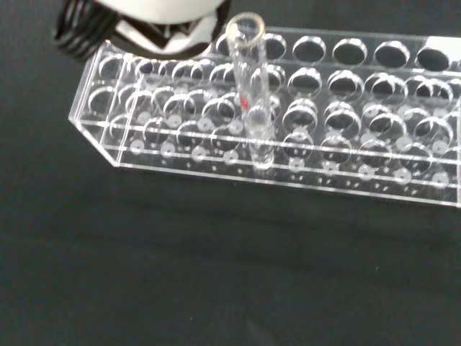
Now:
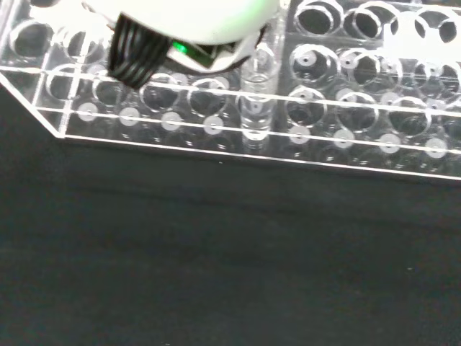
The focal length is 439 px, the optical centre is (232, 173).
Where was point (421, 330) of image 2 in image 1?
[384, 317]
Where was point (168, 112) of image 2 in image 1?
[196, 148]
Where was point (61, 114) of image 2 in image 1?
[117, 150]
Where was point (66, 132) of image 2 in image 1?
[121, 161]
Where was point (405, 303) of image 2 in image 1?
[372, 296]
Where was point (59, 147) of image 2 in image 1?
[115, 172]
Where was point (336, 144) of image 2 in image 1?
[324, 173]
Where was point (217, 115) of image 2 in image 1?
[233, 151]
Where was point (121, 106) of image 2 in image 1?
[161, 144]
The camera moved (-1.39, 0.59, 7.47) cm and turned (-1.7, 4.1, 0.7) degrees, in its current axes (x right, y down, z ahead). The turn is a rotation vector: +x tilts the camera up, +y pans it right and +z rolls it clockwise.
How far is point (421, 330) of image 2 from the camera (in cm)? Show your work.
Same point in image 1: (384, 317)
Lens distortion: small
With the camera's turn undone = (384, 317) rotated by (1.7, -4.1, -0.7) degrees = (350, 298)
Parallax in x = 350 - 421 = -71 px
Pixels from centre = 350 - 232 = 118 px
Depth = (focal length * move right - pixels from centre * move ahead) / parallax = (439 * (-1.39) - 118 * 7.47) / (-71) = (-610.21 - 881.46) / (-71) = -1491.67 / (-71) = 21.0 cm
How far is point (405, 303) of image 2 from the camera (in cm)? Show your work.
Same point in image 1: (372, 296)
Lens distortion: small
With the camera's turn undone = (372, 296) rotated by (1.7, -4.1, -0.7) degrees = (339, 278)
Parallax in x = 339 - 405 = -66 px
Pixels from centre = 339 - 232 = 107 px
Depth = (focal length * move right - pixels from centre * move ahead) / parallax = (439 * (-1.39) - 107 * 7.47) / (-66) = (-610.21 - 799.29) / (-66) = -1409.5 / (-66) = 21.4 cm
